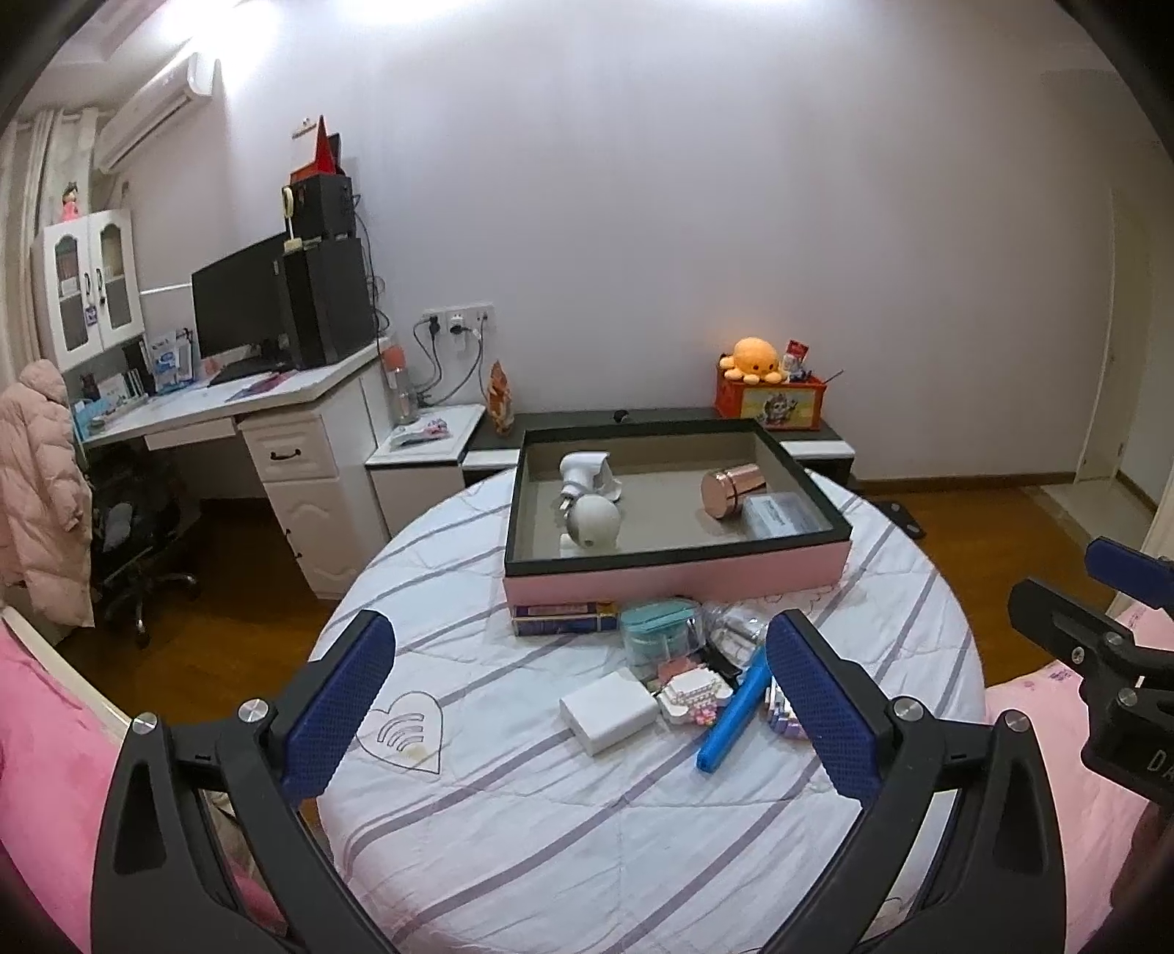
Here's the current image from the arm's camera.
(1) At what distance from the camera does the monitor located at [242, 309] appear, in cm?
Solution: 118.4 centimeters from the camera.
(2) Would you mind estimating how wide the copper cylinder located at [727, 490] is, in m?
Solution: 0.044 meters, roughly.
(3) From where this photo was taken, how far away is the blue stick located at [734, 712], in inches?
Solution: Maybe 9.2 inches.
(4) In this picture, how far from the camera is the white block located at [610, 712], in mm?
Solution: Looks like 245 millimeters.
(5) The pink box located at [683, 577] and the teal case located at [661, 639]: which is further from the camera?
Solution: The farther one is the pink box.
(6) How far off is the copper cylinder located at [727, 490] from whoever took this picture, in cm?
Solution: Roughly 40.9 centimeters from the viewpoint.
